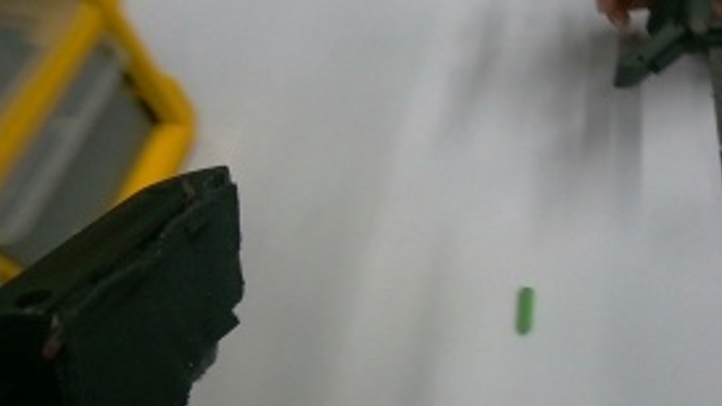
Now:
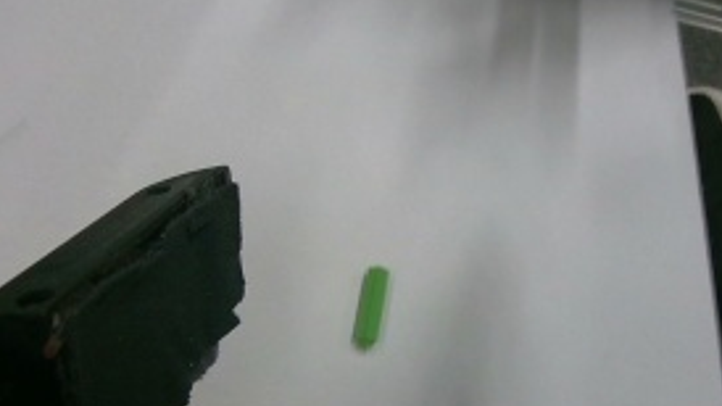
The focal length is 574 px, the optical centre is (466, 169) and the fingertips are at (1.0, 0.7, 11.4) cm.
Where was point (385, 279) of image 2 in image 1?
[531, 294]
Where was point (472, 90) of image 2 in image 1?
[570, 168]
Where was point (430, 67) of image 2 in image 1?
[543, 153]
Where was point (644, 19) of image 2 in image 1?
[688, 102]
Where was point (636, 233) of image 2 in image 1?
[683, 259]
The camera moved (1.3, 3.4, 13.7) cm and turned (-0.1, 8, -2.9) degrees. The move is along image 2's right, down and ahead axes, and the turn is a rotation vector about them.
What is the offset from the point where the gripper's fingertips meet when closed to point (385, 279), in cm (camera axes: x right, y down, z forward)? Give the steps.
In image 1: (531, 294)
Lens distortion: small
With the camera's turn undone = (531, 294) rotated by (0.1, -8, 2.9) degrees = (444, 293)
Disparity in x = 444 - 385 = 59 px
Pixels from centre = 444 - 466 = -22 px
Depth = (focal length · move right - pixels from centre · move ahead) / disparity = (574 · 1.3 - (-22) · 13.7) / 59 = (746.2 - (-301.4)) / 59 = 1047.6 / 59 = 17.8 cm
Right of the camera = (x - centre x) · depth / focal length = (385 - 466) · 17.8 / 574 = -2.5 cm
Down from the camera = (y - centre y) · depth / focal length = (279 - 169) · 17.8 / 574 = 3.4 cm
From the fingertips = (right, down, depth) - fingertips = (-2.5, 3.4, 17.8) - (1.0, 0.7, 11.4) = (-3.5, 2.7, 6.4) cm
Between the fingers? no
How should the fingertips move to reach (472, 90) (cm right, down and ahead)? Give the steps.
In image 1: (570, 168)
Lens distortion: small
With the camera's turn undone = (570, 168) rotated by (0.1, -8, 2.9) degrees = (489, 170)
Disparity in y = 170 - 90 = 80 px
Pixels from centre = 170 - 169 = 1 px
Depth = (focal length · move down - pixels from centre · move ahead) / disparity = (574 · 3.4 - 1 · 13.7) / 80 = (1951.6 - 13.7) / 80 = 1937.9 / 80 = 24.2 cm
Right of the camera = (x - centre x) · depth / focal length = (472 - 466) · 24.2 / 574 = 0.3 cm
Down from the camera = (y - centre y) · depth / focal length = (90 - 169) · 24.2 / 574 = -3.3 cm
From the fingertips = (right, down, depth) - fingertips = (0.3, -3.3, 24.2) - (1.0, 0.7, 11.4) = (-0.7, -4.0, 12.8) cm
Between the fingers? no
